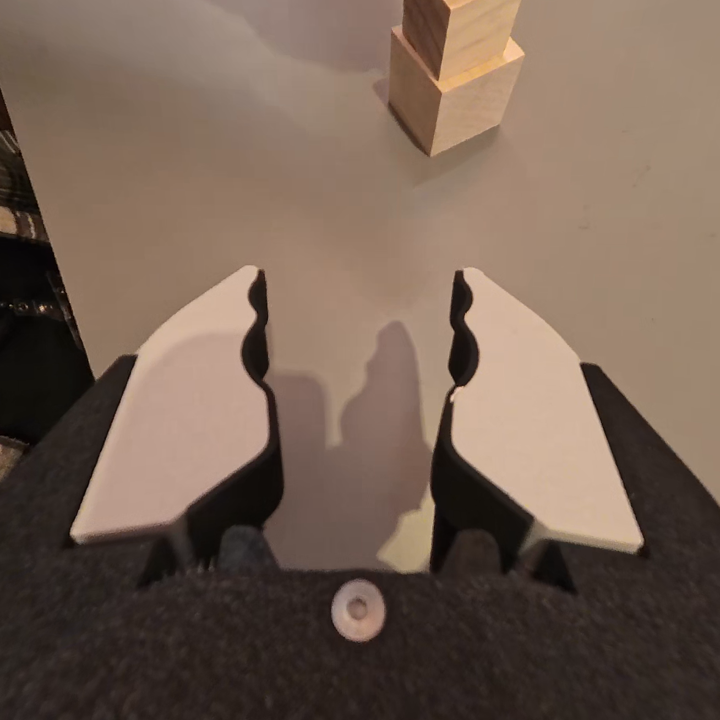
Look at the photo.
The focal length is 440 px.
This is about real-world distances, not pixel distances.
**What is the Euclidean distance between the spot at (x=109, y=687) and the spot at (x=667, y=150)?**
33.0 cm

**Please compute the straight-line distance between the spot at (x=205, y=364) and the spot at (x=551, y=407).**
6.6 cm

**What depth would a depth sensor at the camera report for the spot at (x=433, y=140)?**
23.9 cm

**Looking at this photo, what's the depth of the spot at (x=551, y=407)?**
8.2 cm

